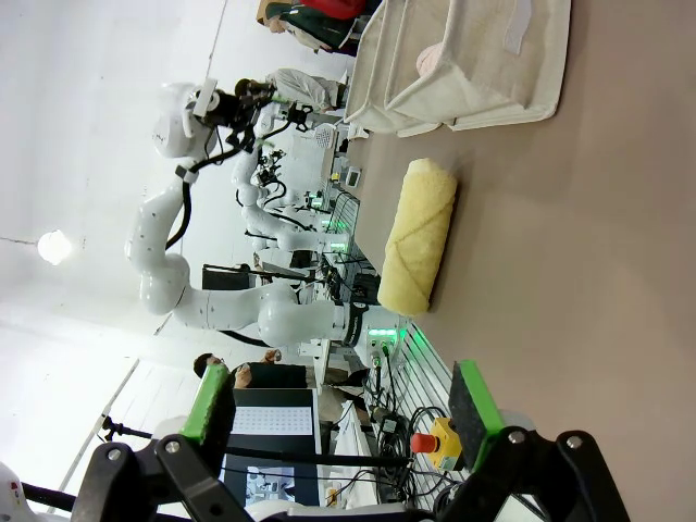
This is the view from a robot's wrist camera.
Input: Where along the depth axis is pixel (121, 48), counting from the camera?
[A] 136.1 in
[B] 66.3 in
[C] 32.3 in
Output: A
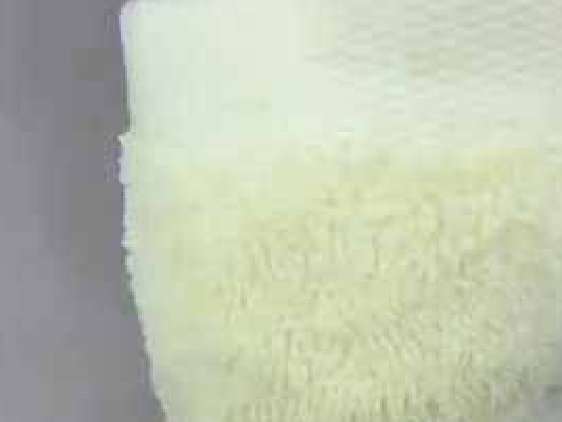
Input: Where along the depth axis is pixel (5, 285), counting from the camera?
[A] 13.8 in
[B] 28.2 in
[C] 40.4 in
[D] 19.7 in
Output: A
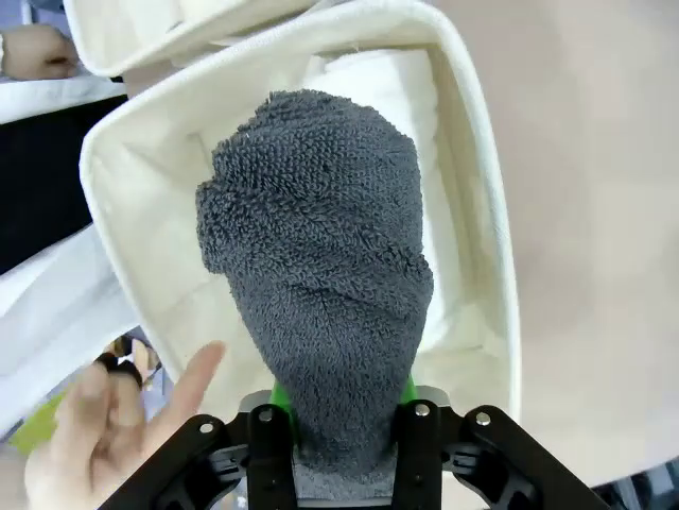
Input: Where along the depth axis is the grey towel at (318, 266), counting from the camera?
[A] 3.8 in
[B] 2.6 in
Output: A
